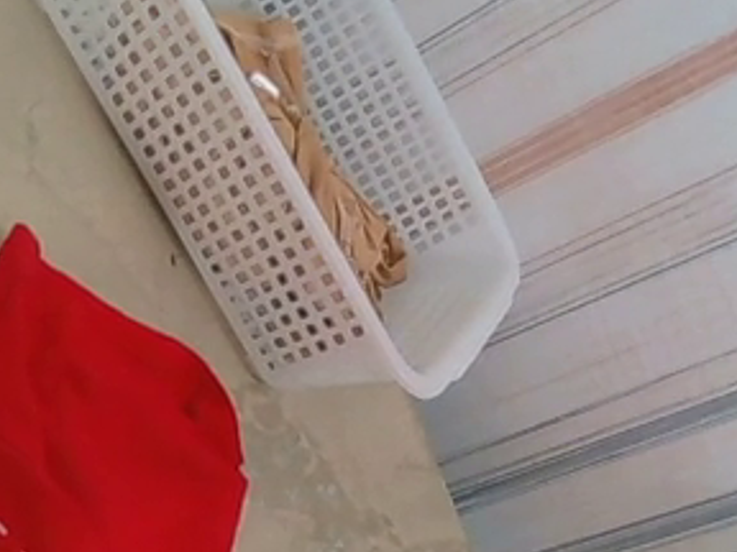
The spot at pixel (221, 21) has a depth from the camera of 68.9 centimeters.
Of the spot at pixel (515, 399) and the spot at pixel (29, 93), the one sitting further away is the spot at pixel (515, 399).
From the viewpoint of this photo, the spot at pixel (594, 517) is 75.6 centimeters away.
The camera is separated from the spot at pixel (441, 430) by 81.2 centimeters.
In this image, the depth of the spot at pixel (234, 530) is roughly 49.0 centimeters.
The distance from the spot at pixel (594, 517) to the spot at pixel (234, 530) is 36.5 centimeters.
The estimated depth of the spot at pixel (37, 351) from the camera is 43.2 centimeters.
